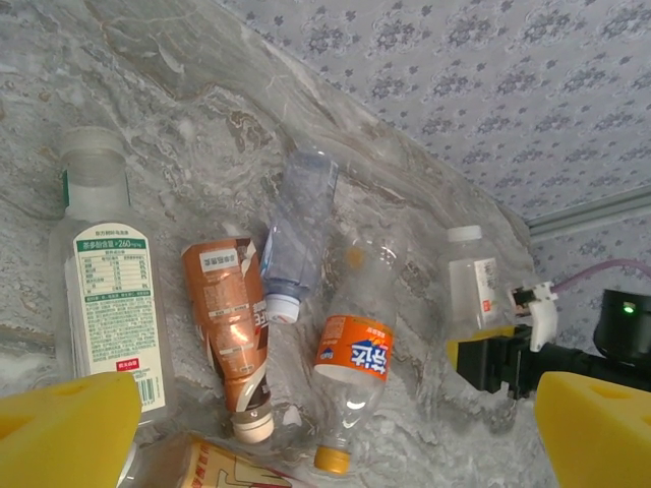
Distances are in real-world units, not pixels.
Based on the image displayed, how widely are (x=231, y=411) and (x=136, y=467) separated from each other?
76 mm

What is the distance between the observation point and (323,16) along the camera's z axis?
1.532 feet

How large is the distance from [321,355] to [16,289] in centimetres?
24.2

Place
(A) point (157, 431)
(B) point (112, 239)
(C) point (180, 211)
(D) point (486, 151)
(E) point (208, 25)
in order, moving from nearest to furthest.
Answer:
(B) point (112, 239) → (A) point (157, 431) → (C) point (180, 211) → (E) point (208, 25) → (D) point (486, 151)

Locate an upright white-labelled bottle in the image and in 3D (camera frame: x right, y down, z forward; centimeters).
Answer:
(473,290), at (16.9, 5.4, 47.0)

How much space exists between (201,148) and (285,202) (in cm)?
9.4

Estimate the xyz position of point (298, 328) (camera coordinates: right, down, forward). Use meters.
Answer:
(-0.032, 0.085, 0.403)

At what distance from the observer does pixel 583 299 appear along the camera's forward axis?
799 millimetres

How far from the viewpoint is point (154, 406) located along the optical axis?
237 millimetres

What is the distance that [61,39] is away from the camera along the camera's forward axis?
0.32 m

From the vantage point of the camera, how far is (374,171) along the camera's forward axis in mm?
552

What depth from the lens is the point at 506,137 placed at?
0.64 metres

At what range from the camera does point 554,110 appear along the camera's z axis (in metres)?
0.58

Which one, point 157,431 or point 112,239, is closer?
point 112,239

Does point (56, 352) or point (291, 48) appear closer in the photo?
point (56, 352)

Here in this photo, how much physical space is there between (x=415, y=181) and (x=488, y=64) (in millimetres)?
185

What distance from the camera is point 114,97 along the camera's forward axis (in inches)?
13.27

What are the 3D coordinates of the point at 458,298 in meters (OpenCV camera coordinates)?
(0.154, 0.065, 0.479)
